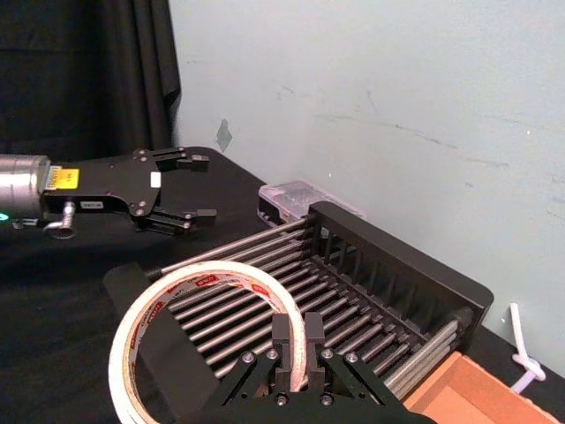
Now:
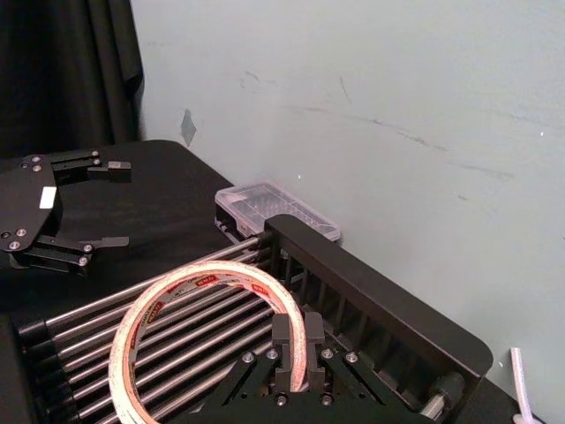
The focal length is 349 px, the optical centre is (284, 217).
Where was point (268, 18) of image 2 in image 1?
[305, 42]
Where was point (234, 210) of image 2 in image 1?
[277, 201]
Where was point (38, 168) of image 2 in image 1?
[144, 158]
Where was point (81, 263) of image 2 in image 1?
[185, 226]
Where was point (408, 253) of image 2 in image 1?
[425, 233]
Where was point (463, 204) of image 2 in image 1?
[470, 189]
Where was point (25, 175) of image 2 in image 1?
[137, 163]
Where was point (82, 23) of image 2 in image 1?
[130, 45]
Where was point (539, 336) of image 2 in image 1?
[532, 292]
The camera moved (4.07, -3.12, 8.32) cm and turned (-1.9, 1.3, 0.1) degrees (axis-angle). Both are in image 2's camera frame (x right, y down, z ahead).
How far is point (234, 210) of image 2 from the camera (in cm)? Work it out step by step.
In image 1: (277, 201)
Lens distortion: small
Corrected for the turn = (277, 201) rotated by (1.9, -1.3, -0.1) degrees = (269, 189)
Parallax in x = 269 - 234 = 35 px
Pixels from centre = 269 - 284 = -15 px
Depth = (focal length * move right - pixels from centre * move ahead) / parallax = (349 * 4.07 - (-15) * 8.32) / 35 = (1420.43 - (-124.8)) / 35 = 1545.23 / 35 = 44.1 cm
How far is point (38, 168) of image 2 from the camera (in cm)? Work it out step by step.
In image 1: (144, 158)
Lens distortion: small
Corrected for the turn = (144, 158) rotated by (1.9, -1.3, -0.1) degrees = (134, 146)
Parallax in x = 134 - 38 = 96 px
Pixels from centre = 134 - 284 = -150 px
Depth = (focal length * move right - pixels from centre * move ahead) / parallax = (349 * 4.07 - (-150) * 8.32) / 96 = (1420.43 - (-1248)) / 96 = 2668.43 / 96 = 27.8 cm
